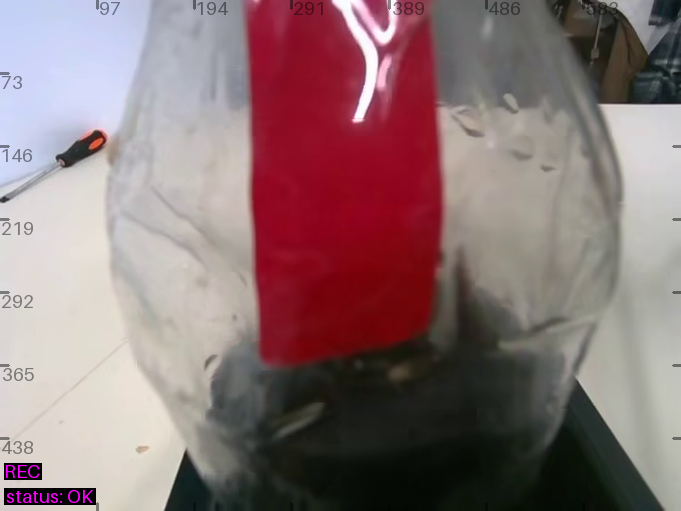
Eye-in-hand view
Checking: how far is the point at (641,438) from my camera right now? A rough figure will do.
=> Approximately 188 millimeters
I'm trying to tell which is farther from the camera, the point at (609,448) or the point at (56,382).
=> The point at (56,382)
